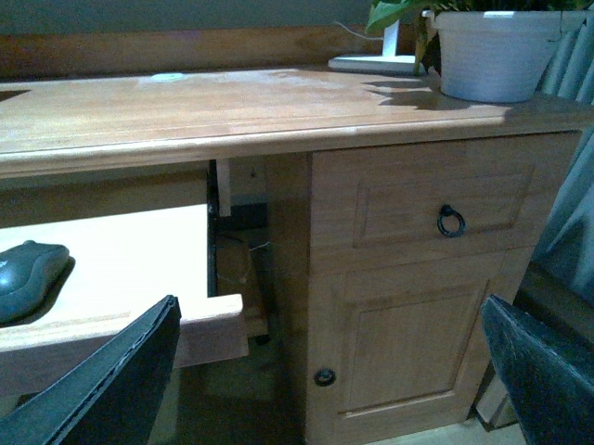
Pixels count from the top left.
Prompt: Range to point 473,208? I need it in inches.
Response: approximately 21.3 inches

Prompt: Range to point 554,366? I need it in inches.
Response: approximately 3.0 inches

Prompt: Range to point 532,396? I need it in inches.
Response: approximately 3.3 inches

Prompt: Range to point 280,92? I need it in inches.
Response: approximately 24.5 inches

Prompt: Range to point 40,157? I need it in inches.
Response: approximately 14.8 inches

